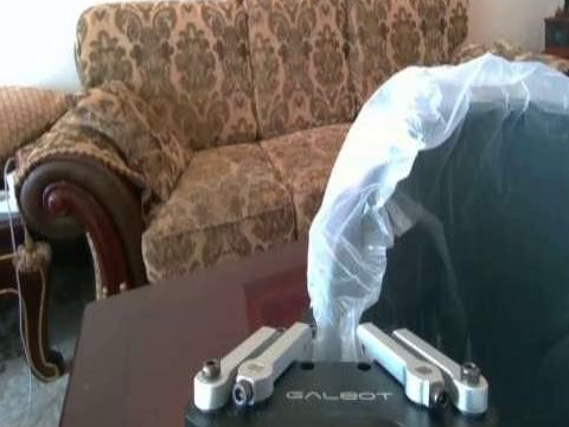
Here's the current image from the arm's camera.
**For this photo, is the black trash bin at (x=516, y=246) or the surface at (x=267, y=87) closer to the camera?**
Should be the black trash bin at (x=516, y=246).

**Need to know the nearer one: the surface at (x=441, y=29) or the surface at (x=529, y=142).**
The surface at (x=529, y=142) is nearer the lens.

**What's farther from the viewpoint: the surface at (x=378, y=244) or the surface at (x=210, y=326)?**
The surface at (x=210, y=326) sits farther back.

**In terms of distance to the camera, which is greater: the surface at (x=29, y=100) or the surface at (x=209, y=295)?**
The surface at (x=29, y=100) is deeper.

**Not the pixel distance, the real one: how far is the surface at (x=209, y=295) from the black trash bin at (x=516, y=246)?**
Roughly 72.1cm.

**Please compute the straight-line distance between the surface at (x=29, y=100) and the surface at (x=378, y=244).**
Roughly 182.1cm in a straight line.

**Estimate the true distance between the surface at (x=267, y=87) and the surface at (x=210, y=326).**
approx 122.8cm

